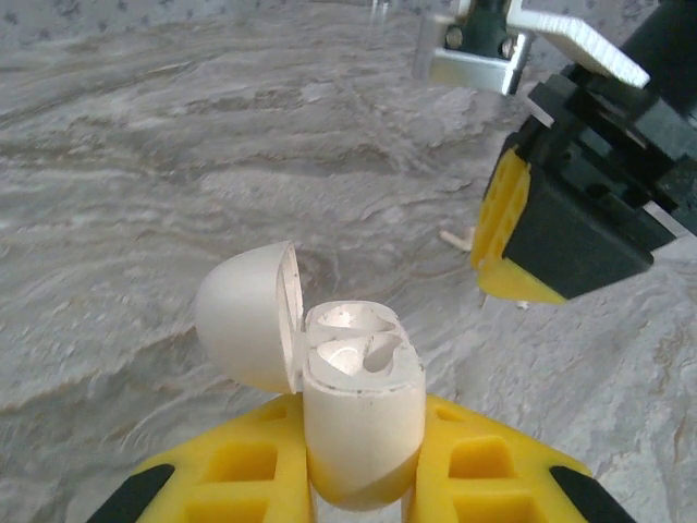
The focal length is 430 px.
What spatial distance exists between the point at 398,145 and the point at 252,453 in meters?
0.369

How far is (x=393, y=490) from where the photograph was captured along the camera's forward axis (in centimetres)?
6.6

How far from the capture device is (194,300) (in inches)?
9.82

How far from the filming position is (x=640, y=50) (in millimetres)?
152

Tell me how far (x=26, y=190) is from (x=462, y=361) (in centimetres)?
31.1

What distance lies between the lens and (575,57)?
0.153 metres

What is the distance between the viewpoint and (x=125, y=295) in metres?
0.244

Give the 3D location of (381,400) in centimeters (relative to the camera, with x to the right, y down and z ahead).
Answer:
(0.4, 2.0, 6.1)

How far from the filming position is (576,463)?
0.062m

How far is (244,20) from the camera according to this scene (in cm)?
57.6

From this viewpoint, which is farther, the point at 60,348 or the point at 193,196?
the point at 193,196

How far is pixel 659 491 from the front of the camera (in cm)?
21.2

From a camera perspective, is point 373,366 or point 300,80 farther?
point 300,80

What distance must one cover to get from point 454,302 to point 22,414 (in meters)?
0.237

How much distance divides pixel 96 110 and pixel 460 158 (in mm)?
330

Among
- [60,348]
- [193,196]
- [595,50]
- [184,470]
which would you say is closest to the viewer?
[184,470]

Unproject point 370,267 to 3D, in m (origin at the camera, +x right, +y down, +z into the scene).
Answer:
(0.011, 0.004, 0.289)

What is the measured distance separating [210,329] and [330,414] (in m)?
0.023

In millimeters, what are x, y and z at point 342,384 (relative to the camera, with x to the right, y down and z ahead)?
(-2, 18, 63)

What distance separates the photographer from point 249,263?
0.072 meters

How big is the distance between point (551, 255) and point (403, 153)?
24.9 centimetres

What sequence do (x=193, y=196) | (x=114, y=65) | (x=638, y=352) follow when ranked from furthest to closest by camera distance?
1. (x=114, y=65)
2. (x=193, y=196)
3. (x=638, y=352)

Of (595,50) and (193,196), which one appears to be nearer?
(595,50)
